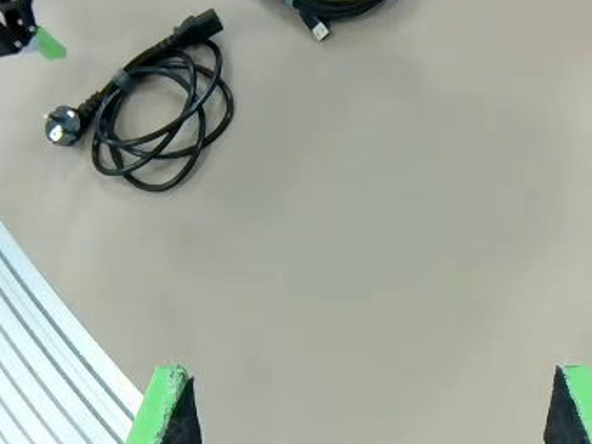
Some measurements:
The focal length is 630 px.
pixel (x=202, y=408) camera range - 0.490 m
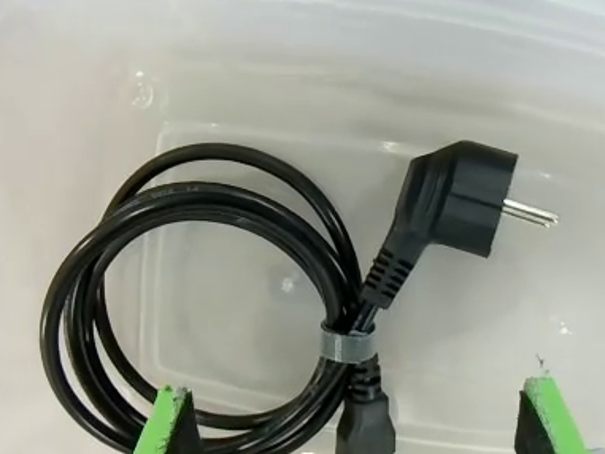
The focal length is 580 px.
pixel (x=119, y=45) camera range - 0.201 m
